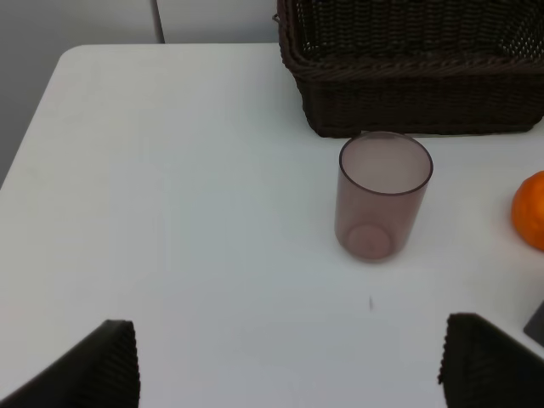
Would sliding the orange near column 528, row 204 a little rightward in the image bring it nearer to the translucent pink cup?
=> No
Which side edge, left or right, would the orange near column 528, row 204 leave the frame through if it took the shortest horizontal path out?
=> Right
